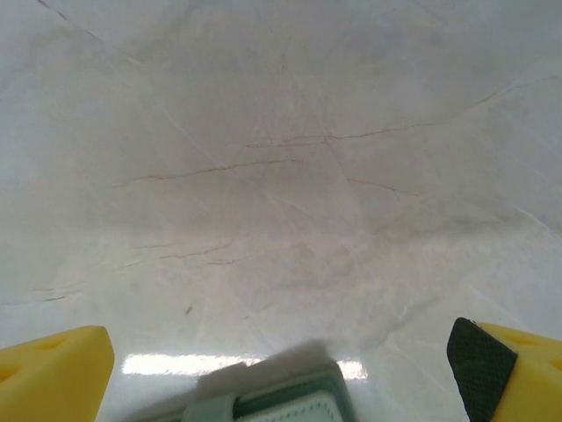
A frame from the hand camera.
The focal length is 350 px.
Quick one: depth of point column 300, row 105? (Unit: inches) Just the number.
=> 5.0
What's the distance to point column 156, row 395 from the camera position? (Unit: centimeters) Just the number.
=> 14.6
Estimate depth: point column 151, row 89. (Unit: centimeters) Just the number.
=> 12.7
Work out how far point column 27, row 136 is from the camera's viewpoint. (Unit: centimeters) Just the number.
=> 13.2
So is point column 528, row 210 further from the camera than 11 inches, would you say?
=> nope
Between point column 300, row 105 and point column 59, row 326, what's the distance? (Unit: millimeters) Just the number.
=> 134
